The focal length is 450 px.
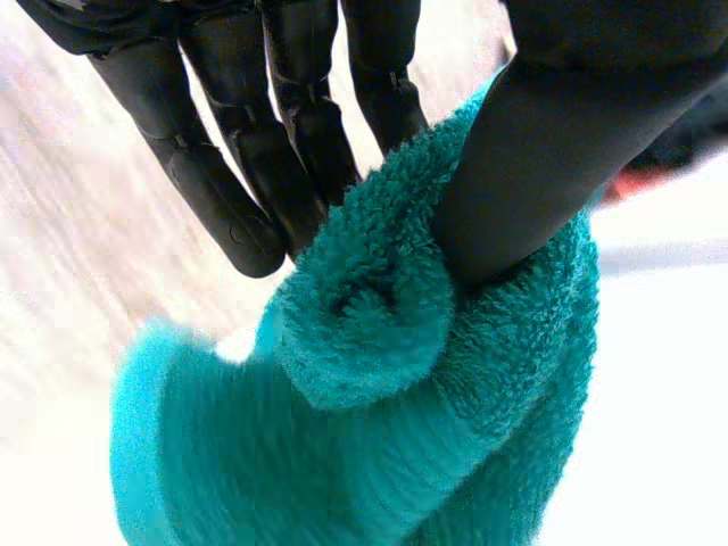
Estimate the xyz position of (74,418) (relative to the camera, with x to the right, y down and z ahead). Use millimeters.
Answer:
(-348, 169, 529)

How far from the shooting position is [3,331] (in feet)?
1.620

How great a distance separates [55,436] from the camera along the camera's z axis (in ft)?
1.696

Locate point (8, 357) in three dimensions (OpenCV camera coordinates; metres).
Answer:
(-0.400, 0.091, 0.496)

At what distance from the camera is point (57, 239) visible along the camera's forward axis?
0.523 metres

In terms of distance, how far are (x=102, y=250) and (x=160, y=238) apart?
6.8 cm

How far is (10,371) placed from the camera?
0.496 metres

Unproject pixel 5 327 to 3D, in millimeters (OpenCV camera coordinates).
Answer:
(-402, 56, 495)

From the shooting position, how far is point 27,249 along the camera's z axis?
50.6 cm

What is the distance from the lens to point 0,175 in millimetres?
485

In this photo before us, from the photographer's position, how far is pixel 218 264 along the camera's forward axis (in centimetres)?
62.4

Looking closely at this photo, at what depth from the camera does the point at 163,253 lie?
58.2 cm

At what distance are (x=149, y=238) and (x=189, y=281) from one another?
79mm

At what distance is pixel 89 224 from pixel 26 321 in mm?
130

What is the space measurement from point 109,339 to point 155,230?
0.486 feet

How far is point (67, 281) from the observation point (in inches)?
20.88

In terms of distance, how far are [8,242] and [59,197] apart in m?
0.073

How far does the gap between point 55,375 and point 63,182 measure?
0.743ft
